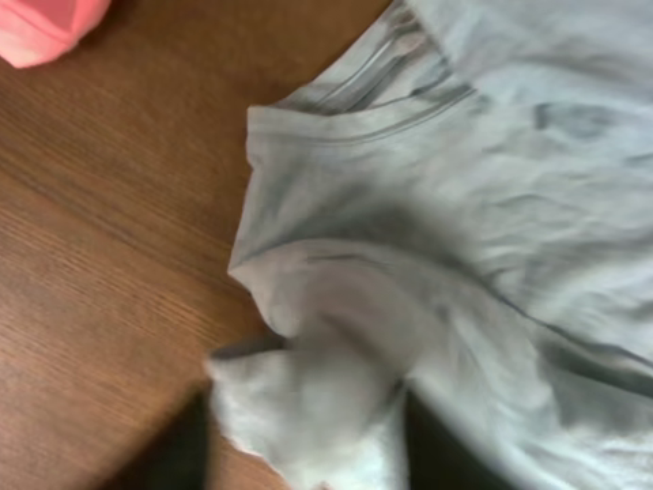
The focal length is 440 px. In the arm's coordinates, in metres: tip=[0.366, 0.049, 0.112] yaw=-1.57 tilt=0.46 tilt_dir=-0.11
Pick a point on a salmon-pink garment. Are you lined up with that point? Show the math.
Salmon-pink garment: pixel (30, 29)
Where the gripper would land: (294, 325)
Gap right in the image ≈ -0.113 m
Gap up in the image ≈ 0.126 m
Image right, in the arm's axes = (cos(yaw), sin(yaw)) = (cos(-1.57), sin(-1.57)) = (0.001, -1.000)
Image up, in the arm's axes = (-sin(yaw), cos(yaw)) = (1.000, 0.001)
Move = gap right · image right + gap up · image up = -0.113 · (0.001, -1.000) + 0.126 · (1.000, 0.001) = (0.126, 0.113) m
Target = tip + move = (0.366, 0.049) + (0.126, 0.113) = (0.492, 0.162) m
Distance to move = √(0.126² + 0.113²) = 0.169 m
Lined up (within 0.02 m)? 0.169 ≥ 0.02, so no
